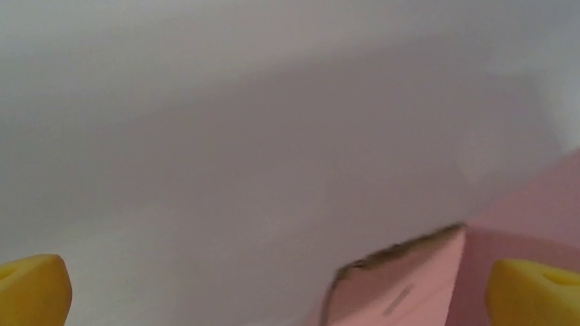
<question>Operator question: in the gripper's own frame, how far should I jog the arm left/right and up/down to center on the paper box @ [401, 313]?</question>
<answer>6.0 cm to the right, 11.1 cm down</answer>
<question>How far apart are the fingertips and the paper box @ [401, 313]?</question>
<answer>15.0 cm</answer>
